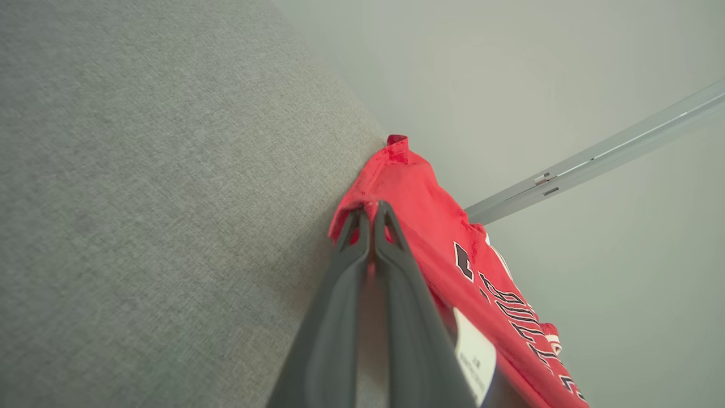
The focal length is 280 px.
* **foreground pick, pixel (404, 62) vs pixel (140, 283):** pixel (140, 283)
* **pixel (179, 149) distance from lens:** 5.9 inches
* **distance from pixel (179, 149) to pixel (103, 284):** 3.0 inches
